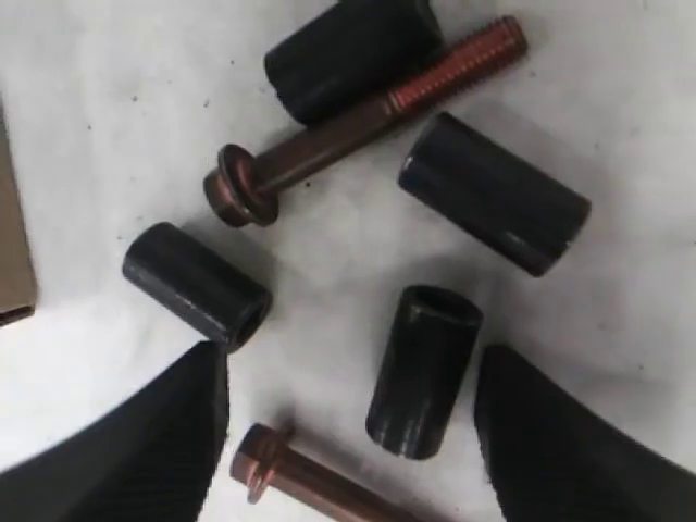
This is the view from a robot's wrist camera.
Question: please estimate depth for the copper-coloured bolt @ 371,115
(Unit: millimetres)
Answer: 113 millimetres

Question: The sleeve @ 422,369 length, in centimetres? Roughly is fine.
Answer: 4 centimetres

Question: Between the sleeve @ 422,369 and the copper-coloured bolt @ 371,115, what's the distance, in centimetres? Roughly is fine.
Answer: 5 centimetres

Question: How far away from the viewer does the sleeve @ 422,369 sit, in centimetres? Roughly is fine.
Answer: 11 centimetres

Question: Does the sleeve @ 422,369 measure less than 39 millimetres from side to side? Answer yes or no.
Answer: yes

